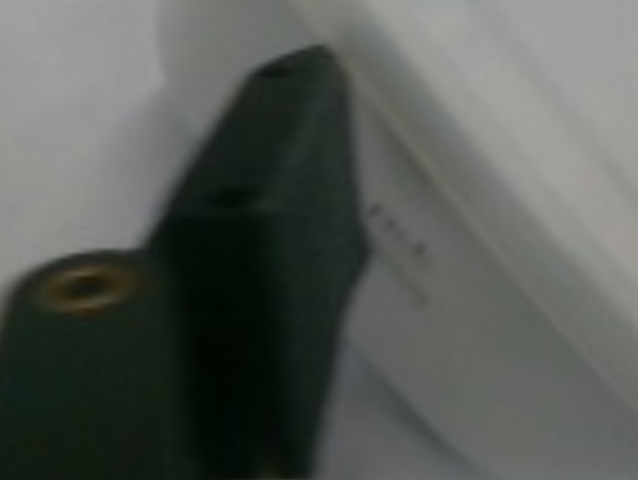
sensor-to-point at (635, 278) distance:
4.0 inches
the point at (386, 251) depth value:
5.1 inches
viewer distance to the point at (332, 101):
3.8 inches
